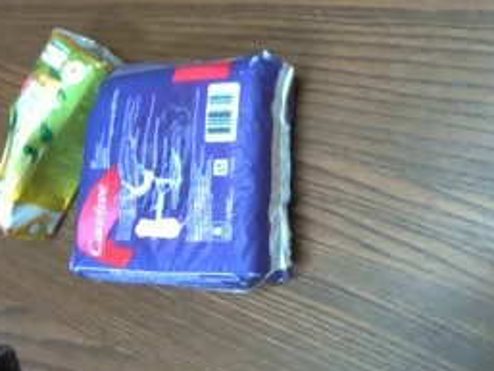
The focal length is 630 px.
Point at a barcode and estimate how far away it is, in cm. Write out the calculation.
Position in the image: (223, 91)
Opposite edges: (220, 142), (224, 82)
Size in pixels = sqrt((224 - 220)^2 + (142 - 82)^2) = 60 px
Actual size ≈ 3.3 cm
Distance = focal length * actual size / size in pixels = 630 * 3.3 / 60 = 34.6 cm
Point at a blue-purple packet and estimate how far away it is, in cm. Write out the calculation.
Position in the image: (185, 172)
Opposite edges: (181, 285), (183, 65)
Size in pixels = sqrt((183 - 181)^2 + (285 - 65)^2) = 220 px
Actual size ≈ 12.2 cm
Distance = focal length * actual size / size in pixels = 630 * 12.2 / 220 = 34.9 cm
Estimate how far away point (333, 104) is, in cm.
38.0
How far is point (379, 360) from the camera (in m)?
0.351
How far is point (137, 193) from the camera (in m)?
0.350
